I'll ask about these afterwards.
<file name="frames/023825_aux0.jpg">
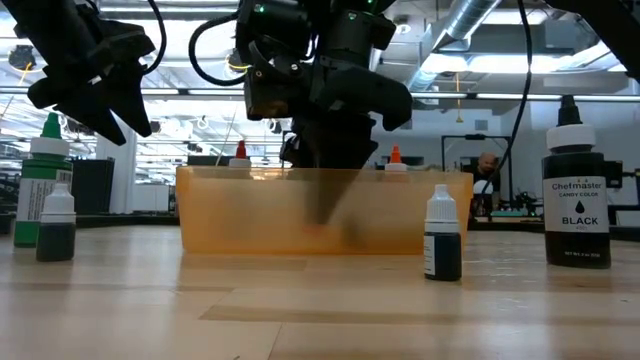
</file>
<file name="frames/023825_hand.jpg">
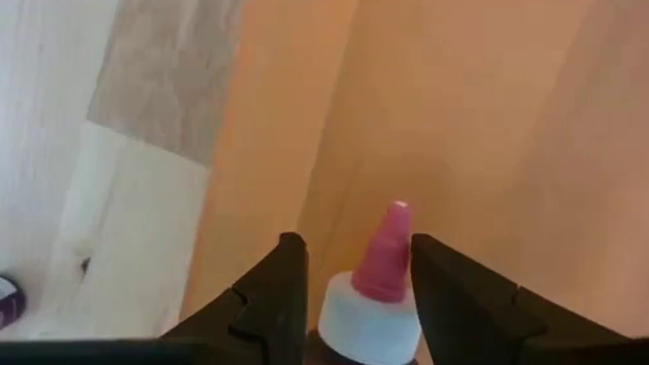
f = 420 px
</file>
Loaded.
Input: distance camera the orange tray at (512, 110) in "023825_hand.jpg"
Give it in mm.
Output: I'd say 125 mm.
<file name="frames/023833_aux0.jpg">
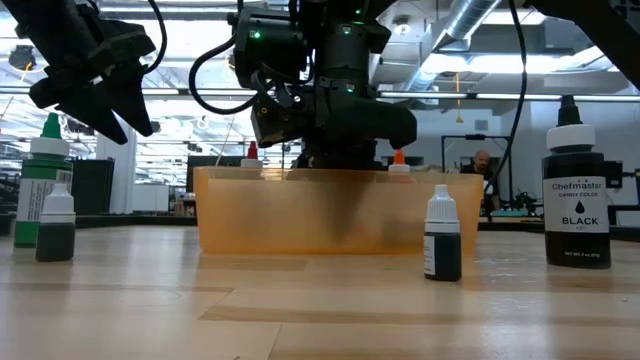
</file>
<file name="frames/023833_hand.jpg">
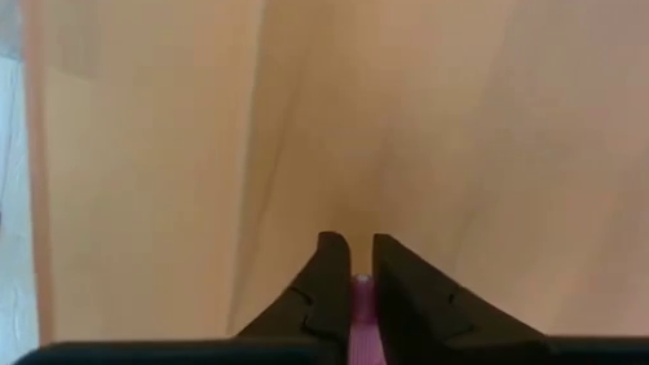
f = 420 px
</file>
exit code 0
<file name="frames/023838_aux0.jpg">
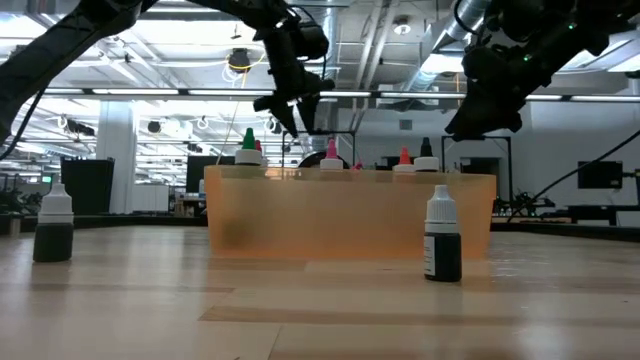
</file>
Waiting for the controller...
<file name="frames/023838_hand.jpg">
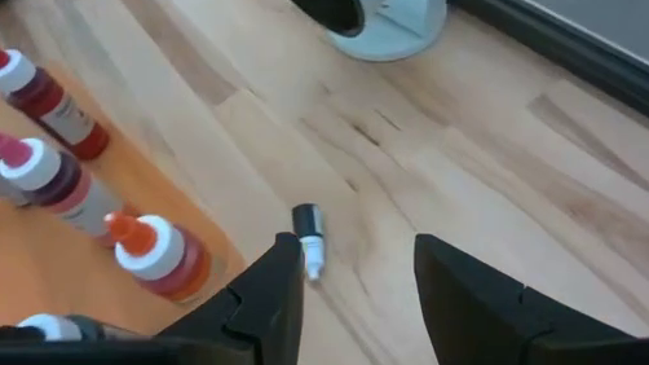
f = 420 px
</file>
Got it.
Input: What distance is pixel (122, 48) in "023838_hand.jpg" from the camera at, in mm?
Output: The camera is 421 mm from pixel (122, 48) in "023838_hand.jpg".
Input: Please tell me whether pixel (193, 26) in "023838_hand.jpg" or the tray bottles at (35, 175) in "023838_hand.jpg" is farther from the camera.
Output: My answer is pixel (193, 26) in "023838_hand.jpg".
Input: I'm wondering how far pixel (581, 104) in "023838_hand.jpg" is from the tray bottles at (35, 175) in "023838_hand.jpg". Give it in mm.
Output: Roughly 354 mm in a straight line.
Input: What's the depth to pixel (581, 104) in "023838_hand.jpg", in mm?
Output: About 298 mm from the camera.
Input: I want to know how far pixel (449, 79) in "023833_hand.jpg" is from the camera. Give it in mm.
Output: Roughly 104 mm from the viewpoint.
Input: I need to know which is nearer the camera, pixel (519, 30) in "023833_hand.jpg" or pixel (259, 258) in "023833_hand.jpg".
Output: The nearer one is pixel (519, 30) in "023833_hand.jpg".
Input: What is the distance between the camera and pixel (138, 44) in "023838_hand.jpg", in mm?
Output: I'd estimate 420 mm.
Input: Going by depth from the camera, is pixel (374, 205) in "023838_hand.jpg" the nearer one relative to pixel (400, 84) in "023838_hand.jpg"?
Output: Yes.
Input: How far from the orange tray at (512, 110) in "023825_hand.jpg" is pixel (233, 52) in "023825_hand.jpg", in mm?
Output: ~87 mm
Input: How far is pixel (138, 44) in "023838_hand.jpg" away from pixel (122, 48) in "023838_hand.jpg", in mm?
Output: 18 mm
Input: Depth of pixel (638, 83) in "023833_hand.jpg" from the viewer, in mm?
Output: Roughly 102 mm.
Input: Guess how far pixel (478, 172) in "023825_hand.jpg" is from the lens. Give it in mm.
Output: About 128 mm from the camera.
